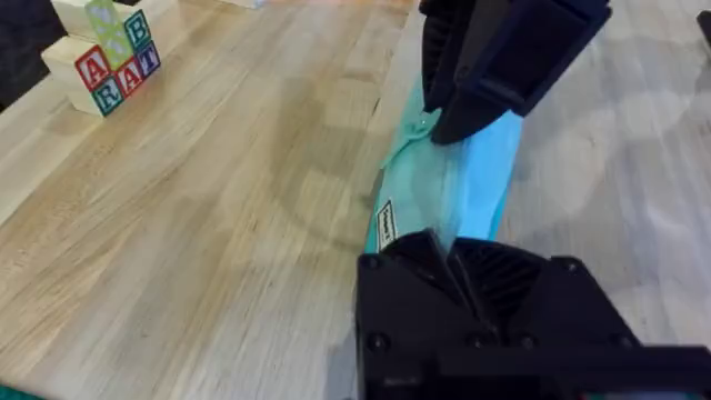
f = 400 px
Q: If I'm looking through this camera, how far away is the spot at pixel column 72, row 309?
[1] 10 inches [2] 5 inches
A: 1
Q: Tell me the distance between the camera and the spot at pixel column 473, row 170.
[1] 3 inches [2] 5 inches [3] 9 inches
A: 3
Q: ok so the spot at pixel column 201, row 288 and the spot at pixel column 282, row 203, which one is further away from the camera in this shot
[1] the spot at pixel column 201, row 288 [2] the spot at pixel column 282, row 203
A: 2
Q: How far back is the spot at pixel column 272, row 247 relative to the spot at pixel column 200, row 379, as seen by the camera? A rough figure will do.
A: 2 inches
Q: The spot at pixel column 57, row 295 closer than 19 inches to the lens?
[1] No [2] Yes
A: 2
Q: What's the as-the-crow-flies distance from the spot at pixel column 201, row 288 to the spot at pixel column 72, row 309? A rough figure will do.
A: 3 inches
